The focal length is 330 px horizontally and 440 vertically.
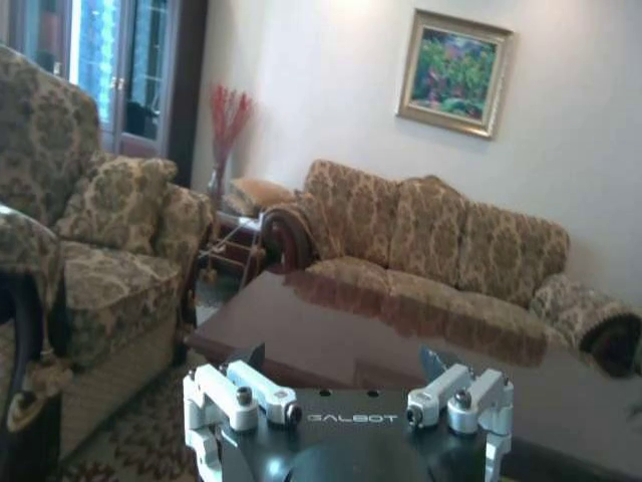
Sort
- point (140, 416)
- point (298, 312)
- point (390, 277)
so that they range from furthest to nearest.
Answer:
point (390, 277), point (140, 416), point (298, 312)

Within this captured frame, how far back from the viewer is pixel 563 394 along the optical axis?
1033 mm

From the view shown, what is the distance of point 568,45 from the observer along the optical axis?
249.5 centimetres

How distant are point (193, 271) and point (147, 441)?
575mm

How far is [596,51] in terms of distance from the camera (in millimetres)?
2469

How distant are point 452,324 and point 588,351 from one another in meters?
0.978

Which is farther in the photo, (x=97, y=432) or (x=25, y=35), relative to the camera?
(x=25, y=35)

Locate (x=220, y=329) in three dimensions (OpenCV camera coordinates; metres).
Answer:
(-0.280, 0.176, 0.892)

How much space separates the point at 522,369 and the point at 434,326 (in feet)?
1.100

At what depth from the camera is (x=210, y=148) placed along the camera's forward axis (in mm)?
3015

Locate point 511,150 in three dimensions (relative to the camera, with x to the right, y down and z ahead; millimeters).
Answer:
(1530, -571, 2624)

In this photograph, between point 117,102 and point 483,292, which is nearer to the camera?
point 483,292

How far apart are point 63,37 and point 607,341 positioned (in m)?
4.192

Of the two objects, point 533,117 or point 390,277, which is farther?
point 533,117

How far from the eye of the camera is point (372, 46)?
8.911 feet

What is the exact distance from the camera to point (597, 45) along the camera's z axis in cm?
246.4

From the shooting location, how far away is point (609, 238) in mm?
2561

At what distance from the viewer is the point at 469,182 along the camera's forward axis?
2.690m

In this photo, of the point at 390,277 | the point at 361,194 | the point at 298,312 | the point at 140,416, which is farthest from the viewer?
the point at 361,194

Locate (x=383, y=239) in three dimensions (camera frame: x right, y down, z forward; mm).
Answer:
(467, -27, 2503)

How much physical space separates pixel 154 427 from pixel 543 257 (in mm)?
2546

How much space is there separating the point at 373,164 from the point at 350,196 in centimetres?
41.0

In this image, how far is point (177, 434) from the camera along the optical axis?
1.271 metres
